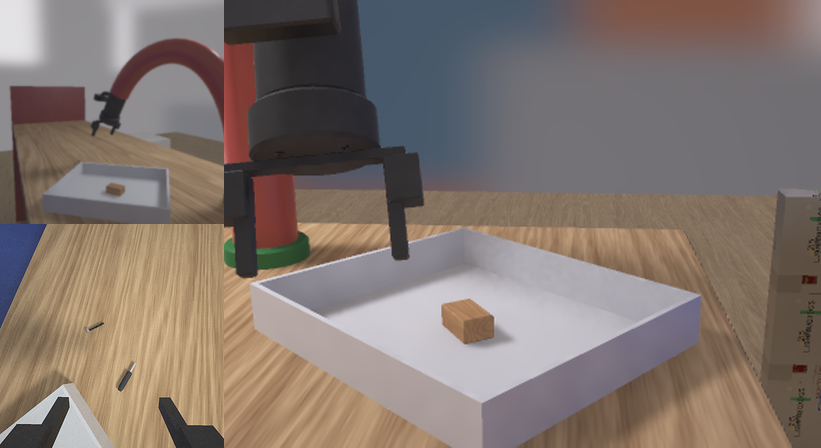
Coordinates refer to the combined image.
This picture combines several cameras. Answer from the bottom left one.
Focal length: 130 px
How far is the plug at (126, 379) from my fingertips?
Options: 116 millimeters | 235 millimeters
116 millimeters
